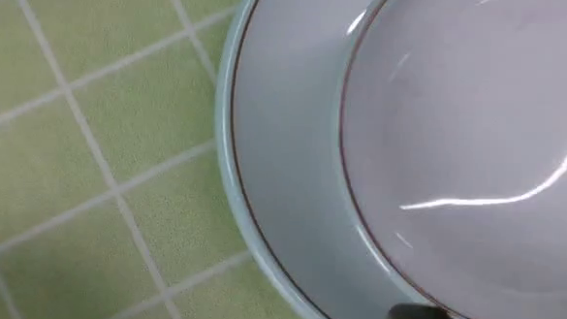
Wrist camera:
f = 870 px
the point at column 320, row 303 range from camera	28.8 centimetres.
camera depth of the point at column 334, row 294	29.1 centimetres.
viewer distance to the point at column 299, row 21	29.5 centimetres.
camera-to-point at column 457, row 123 distance	30.8 centimetres.
